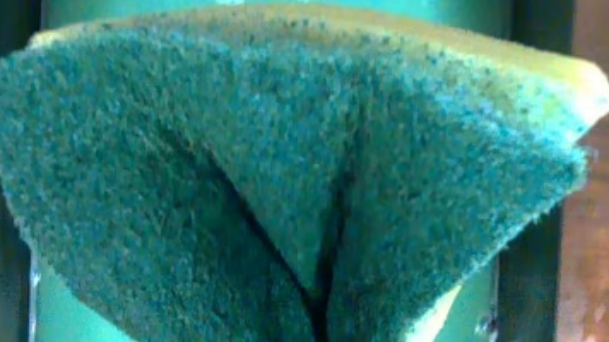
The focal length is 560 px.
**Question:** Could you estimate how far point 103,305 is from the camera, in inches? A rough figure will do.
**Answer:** ~3 inches

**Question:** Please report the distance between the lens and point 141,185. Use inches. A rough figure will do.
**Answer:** ~3 inches

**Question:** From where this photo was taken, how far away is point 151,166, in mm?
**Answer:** ~68 millimetres

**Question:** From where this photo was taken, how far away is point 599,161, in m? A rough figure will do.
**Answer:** ~0.22 metres

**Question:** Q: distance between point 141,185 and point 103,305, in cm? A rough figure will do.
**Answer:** ~2 centimetres

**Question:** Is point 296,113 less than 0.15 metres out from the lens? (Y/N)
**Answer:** Y

